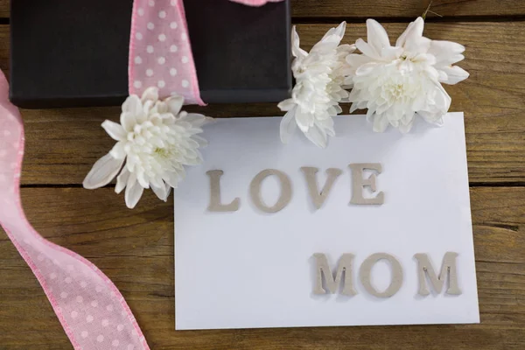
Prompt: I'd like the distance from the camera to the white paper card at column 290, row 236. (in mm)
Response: About 466 millimeters

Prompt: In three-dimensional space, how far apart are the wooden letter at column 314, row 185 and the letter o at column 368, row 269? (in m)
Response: About 0.060 meters

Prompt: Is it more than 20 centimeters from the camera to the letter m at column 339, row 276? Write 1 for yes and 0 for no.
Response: 1

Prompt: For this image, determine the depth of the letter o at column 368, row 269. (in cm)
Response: About 46.3 centimeters

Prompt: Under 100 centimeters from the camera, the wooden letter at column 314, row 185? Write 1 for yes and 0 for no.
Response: 1

